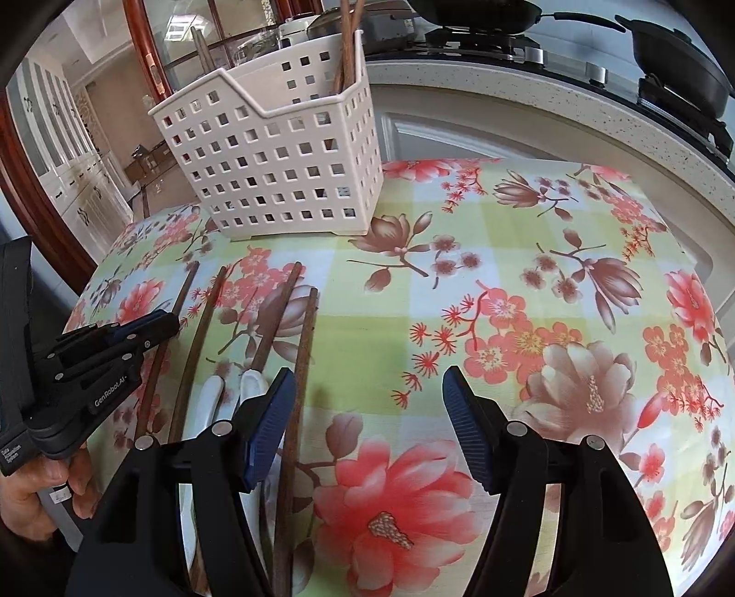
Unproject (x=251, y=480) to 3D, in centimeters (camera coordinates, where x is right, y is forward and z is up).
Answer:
(-3.3, 6.4, -5.0)

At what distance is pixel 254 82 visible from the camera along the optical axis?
0.160 meters

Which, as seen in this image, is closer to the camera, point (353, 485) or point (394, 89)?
point (353, 485)

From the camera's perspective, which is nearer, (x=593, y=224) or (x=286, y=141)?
(x=286, y=141)

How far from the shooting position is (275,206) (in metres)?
0.195

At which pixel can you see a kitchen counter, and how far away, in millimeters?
[551, 92], 202 millimeters

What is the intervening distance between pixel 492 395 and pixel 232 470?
11.7 centimetres

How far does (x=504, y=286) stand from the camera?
162 mm

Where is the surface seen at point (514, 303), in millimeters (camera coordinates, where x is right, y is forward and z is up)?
(86, 154, 0)

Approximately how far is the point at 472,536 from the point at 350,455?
0.232 ft

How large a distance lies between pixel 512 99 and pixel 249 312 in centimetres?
37.0

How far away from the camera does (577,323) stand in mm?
137

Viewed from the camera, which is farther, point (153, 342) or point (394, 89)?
point (394, 89)

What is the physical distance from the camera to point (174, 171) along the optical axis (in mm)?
3080

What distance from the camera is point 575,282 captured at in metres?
0.153

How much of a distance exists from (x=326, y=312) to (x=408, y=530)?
129mm

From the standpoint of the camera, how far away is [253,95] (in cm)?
16.2

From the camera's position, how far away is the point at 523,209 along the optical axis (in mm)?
202
